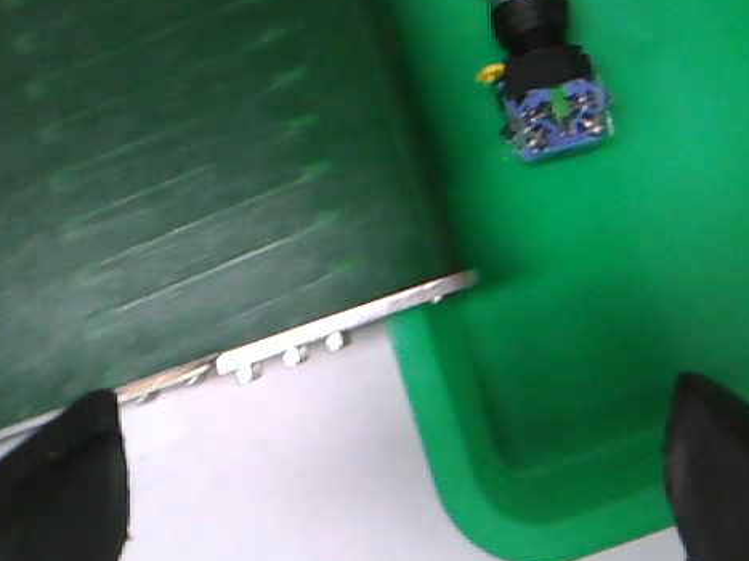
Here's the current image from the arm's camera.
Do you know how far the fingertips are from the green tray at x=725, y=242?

~23.0cm.

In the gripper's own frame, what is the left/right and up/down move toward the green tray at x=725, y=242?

Right 12.5cm and down 4.2cm.

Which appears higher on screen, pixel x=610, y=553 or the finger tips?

The finger tips.

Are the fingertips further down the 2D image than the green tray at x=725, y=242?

Yes.

